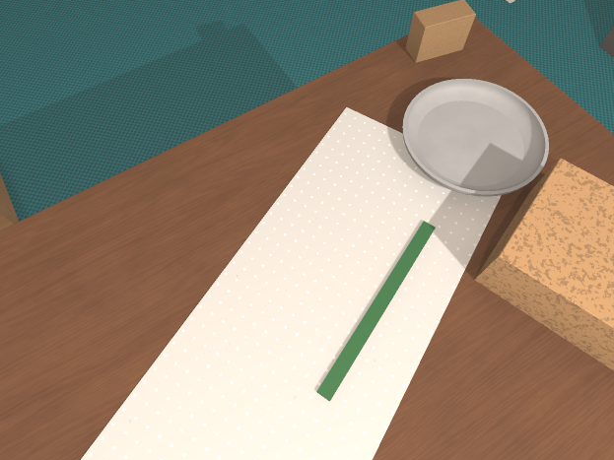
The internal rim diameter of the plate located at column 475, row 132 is 0.160 m.
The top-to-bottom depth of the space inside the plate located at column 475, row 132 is 0.017 m.
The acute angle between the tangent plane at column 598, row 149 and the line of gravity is 90 degrees.
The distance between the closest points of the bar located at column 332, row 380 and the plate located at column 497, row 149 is 0.045 m.
